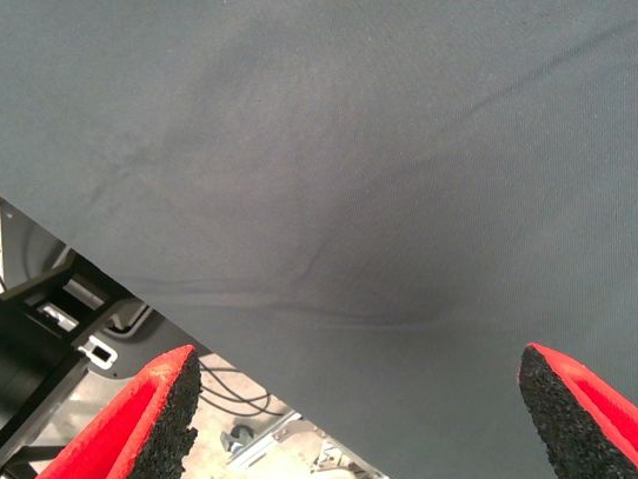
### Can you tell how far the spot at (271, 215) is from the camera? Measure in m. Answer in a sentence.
The distance from the camera to the spot at (271, 215) is 0.248 m.

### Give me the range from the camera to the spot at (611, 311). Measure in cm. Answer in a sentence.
The spot at (611, 311) appears at a camera distance of 25.4 cm.

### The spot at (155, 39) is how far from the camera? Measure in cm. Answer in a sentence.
The spot at (155, 39) appears at a camera distance of 22.1 cm.

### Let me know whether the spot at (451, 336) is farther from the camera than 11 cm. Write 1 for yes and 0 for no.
1

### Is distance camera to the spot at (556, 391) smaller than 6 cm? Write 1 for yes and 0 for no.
0

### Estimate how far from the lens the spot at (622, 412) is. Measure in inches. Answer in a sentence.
Looking through the camera, the spot at (622, 412) is about 2.9 in away.

